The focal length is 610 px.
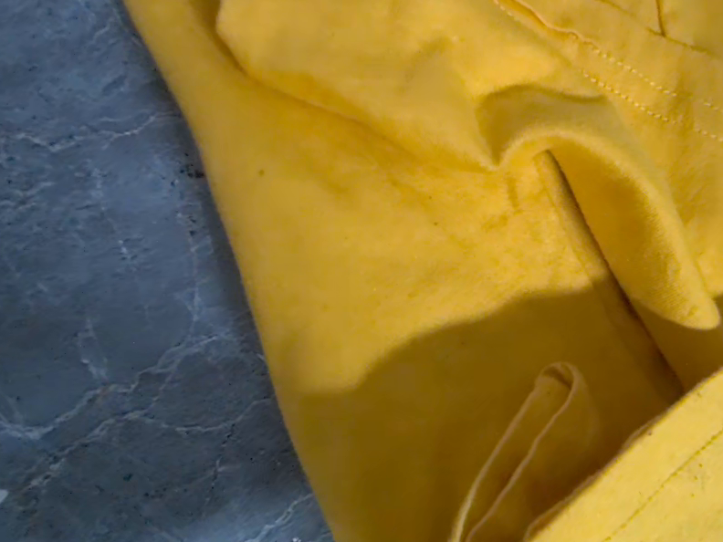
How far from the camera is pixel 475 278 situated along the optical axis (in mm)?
142

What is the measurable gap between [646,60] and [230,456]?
140 mm

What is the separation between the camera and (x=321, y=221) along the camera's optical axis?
13.5 cm

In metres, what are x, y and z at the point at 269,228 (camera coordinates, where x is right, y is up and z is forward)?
(-0.018, 0.008, 0.134)

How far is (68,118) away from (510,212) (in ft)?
0.320

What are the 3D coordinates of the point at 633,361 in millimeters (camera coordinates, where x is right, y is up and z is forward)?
(70, -22, 149)

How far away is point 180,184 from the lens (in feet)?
0.461

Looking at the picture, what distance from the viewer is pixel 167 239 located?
0.456 ft

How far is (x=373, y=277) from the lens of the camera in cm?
13.6

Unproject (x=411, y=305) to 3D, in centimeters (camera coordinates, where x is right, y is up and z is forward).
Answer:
(1.2, -0.7, 13.7)

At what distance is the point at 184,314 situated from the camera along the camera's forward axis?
0.139 m

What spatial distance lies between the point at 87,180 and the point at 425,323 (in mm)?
76

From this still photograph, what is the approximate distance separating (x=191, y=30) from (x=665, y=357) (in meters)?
0.133

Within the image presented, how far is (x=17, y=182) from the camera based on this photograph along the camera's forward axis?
5.23 inches

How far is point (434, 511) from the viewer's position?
0.132m

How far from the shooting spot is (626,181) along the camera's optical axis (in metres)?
0.138

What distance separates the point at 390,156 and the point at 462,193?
1.9 centimetres
